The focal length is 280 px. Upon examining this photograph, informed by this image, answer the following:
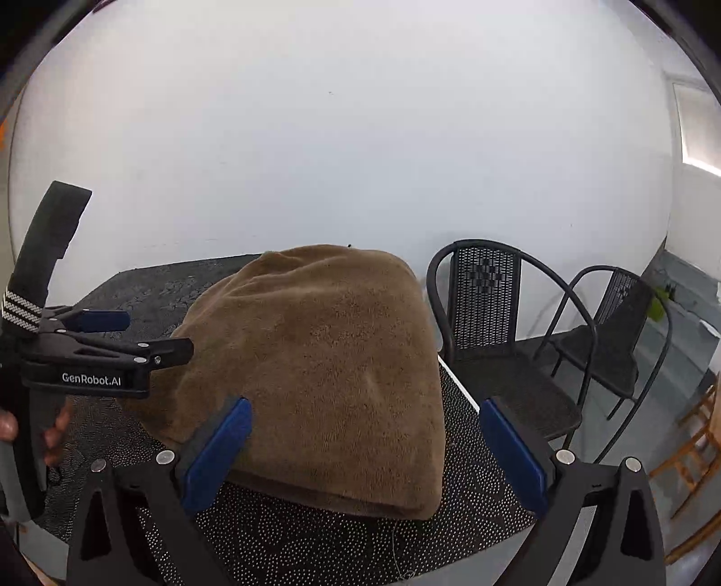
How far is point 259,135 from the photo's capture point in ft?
1.866

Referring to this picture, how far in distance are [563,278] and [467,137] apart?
28.12 inches

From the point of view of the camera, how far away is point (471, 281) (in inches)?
31.60

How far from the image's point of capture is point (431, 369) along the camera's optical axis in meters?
0.187

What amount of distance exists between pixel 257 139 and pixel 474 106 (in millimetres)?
617

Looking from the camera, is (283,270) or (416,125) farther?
(416,125)

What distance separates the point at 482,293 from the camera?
81.7 centimetres

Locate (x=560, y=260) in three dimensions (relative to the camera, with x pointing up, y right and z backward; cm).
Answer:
(20.2, 78.3, -89.0)

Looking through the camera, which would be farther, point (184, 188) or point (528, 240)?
point (528, 240)

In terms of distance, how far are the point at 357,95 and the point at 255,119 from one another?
10.55 inches

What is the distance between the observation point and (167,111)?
1.500 feet

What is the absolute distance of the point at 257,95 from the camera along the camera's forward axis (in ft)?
1.665

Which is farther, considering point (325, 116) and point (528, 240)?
point (528, 240)

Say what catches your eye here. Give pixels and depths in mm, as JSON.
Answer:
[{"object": "white wall", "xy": [361, 135], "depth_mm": 622}]

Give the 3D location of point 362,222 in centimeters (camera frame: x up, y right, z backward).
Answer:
(24.7, -0.1, -74.9)

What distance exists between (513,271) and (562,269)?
34.7cm

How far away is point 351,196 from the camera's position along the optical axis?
27.78 inches

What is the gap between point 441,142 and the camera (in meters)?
0.653
